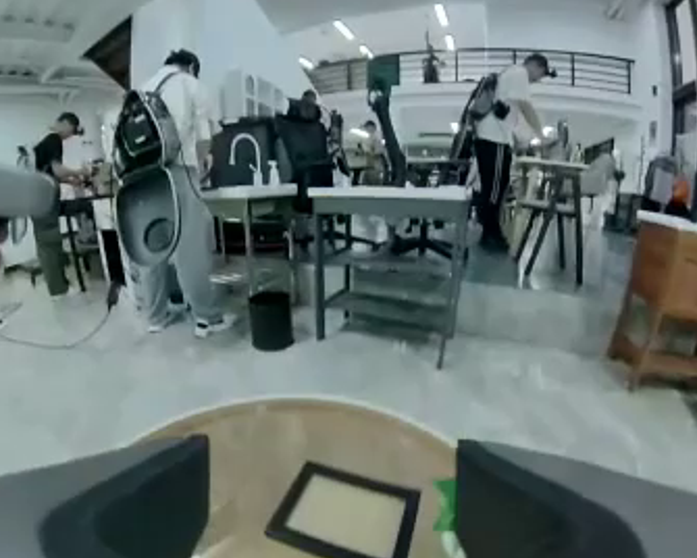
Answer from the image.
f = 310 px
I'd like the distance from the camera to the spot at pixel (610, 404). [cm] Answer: 107.2 cm.
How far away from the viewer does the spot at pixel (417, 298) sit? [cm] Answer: 181.5 cm.
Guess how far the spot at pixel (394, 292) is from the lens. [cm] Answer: 186.8 cm.
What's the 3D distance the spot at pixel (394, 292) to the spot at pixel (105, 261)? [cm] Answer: 214.0 cm.
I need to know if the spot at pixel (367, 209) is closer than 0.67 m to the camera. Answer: No.
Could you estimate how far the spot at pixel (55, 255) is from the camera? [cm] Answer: 207.1 cm.
